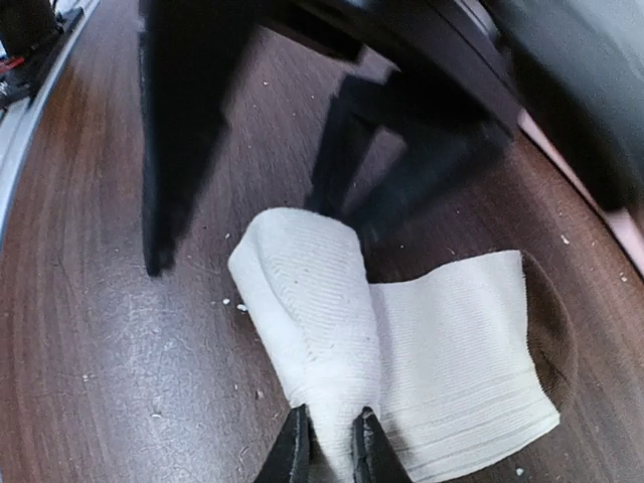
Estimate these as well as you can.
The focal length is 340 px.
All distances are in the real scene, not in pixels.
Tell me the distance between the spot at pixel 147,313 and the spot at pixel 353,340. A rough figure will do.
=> Around 8 cm, point to point.
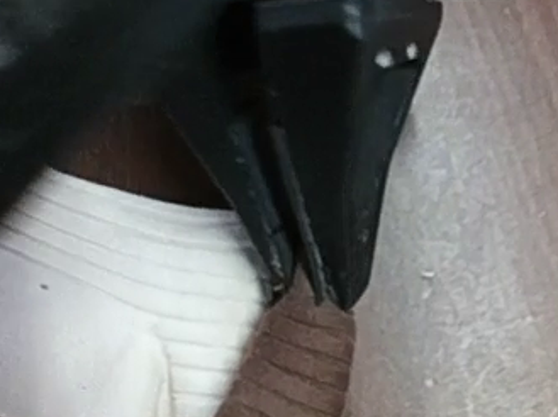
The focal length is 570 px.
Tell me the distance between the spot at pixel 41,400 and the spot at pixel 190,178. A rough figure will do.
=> Around 8 cm, point to point.
